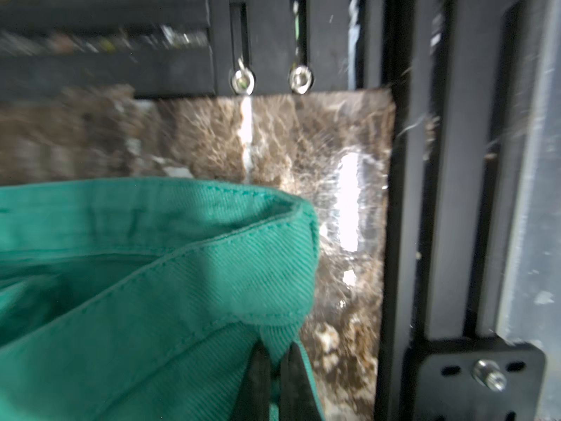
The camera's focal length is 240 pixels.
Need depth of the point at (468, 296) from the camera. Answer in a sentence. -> The camera is 128 millimeters from the point at (468, 296).
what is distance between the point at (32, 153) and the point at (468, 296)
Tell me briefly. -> Around 226 millimeters.
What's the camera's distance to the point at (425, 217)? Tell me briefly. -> About 121 millimeters from the camera.
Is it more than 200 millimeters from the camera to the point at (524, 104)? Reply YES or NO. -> NO
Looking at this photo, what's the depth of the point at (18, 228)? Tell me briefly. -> Estimated at 101 millimeters.
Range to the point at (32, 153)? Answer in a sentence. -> Its depth is about 104 millimeters.
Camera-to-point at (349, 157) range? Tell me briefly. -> About 111 millimeters from the camera.
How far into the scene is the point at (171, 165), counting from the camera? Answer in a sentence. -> It's 108 millimeters away.
